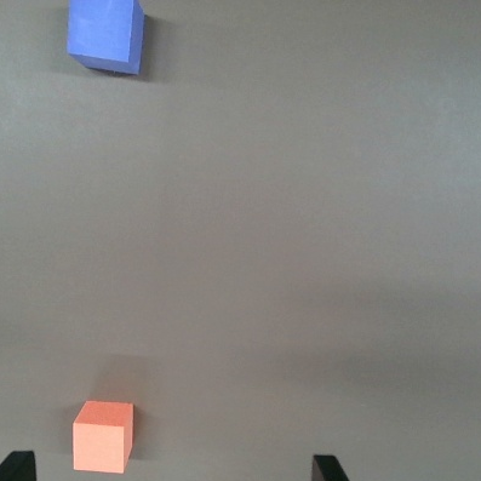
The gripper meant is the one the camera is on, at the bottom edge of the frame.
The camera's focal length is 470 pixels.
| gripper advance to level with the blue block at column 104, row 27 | 12 inches. |
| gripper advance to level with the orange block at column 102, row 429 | 15 inches. |
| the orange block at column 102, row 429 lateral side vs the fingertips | Left. |
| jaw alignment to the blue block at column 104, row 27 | Left: 3 inches; up: 11 inches. |
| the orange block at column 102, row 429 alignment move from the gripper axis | Left: 4 inches; down: 6 inches. |
